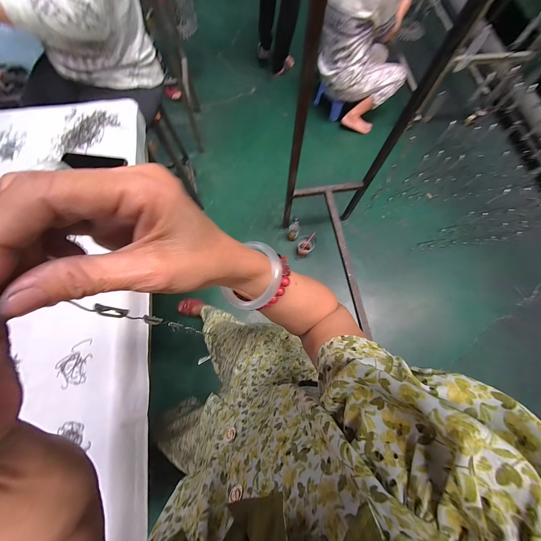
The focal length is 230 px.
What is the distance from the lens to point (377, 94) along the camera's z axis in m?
1.414

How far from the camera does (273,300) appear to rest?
0.216 m

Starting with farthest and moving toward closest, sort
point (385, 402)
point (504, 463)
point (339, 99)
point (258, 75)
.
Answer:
1. point (258, 75)
2. point (339, 99)
3. point (385, 402)
4. point (504, 463)

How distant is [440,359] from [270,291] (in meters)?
1.494

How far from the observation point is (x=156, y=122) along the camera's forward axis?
89.2 cm

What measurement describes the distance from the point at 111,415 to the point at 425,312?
143.2 centimetres

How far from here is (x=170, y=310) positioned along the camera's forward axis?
3.923ft

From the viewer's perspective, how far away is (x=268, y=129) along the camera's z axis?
1.646 meters

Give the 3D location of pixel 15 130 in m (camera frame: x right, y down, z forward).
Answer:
(-0.717, -0.393, 0.651)

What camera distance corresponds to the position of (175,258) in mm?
118

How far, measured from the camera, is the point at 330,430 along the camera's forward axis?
7.06 inches

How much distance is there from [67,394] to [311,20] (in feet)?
6.603

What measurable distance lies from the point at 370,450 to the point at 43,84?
1.311 meters

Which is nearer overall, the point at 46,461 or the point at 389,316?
the point at 46,461

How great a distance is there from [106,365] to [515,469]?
0.569m

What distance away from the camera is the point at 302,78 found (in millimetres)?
1547

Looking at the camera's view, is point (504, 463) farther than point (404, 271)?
No

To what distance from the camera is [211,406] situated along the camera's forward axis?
42.2cm

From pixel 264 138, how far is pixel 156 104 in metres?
0.916

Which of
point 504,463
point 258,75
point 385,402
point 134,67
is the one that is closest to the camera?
point 504,463

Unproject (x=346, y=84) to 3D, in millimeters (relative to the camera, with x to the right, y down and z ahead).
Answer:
(449, -1097, 1367)

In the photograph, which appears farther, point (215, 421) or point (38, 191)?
point (215, 421)

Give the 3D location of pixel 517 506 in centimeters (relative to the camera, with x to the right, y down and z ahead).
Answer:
(11.0, 10.5, 10.3)
